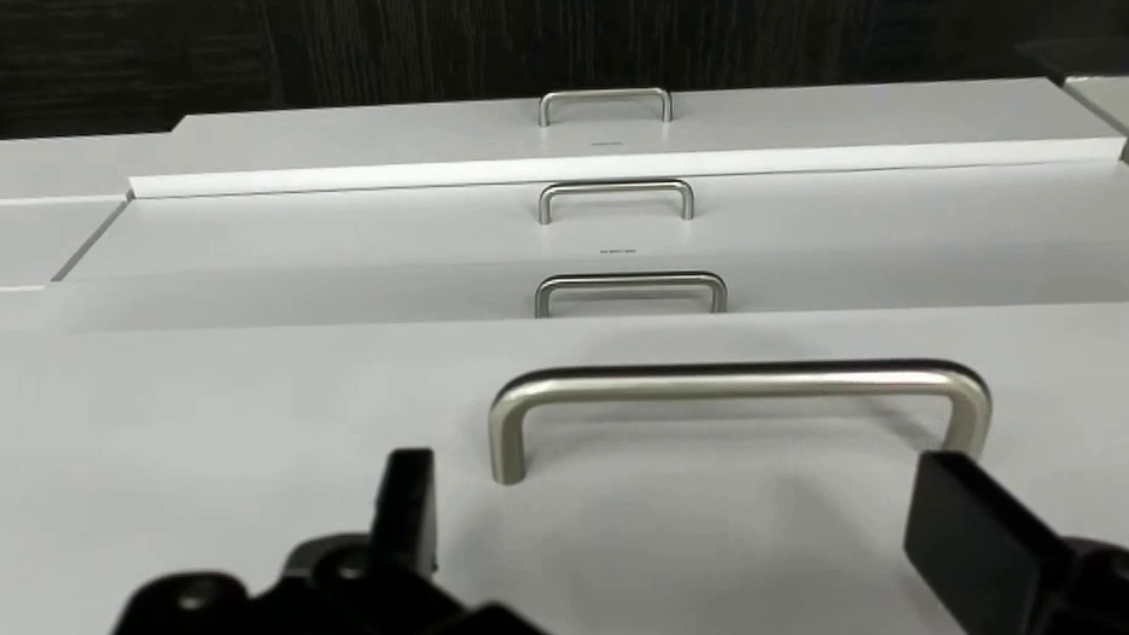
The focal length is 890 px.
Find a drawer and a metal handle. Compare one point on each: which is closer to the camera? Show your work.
Drawer: at (941, 122), depth ≈ 71.6 cm
Metal handle: at (576, 188), depth ≈ 63.6 cm
Compare the depths: 63.6 < 71.6
Closer: metal handle
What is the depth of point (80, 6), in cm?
91.5
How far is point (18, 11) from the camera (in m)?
0.92
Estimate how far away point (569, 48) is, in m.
0.93
